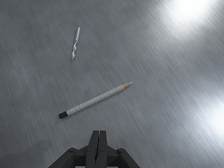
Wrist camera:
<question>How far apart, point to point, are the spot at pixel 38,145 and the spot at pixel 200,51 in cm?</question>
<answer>34.1</answer>
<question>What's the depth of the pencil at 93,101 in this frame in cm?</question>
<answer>26.1</answer>
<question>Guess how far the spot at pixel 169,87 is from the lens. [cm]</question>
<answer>27.8</answer>
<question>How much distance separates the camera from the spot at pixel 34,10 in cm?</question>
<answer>33.8</answer>
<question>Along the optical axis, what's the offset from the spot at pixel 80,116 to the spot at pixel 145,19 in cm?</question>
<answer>6.9</answer>
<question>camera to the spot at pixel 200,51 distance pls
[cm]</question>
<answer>30.3</answer>
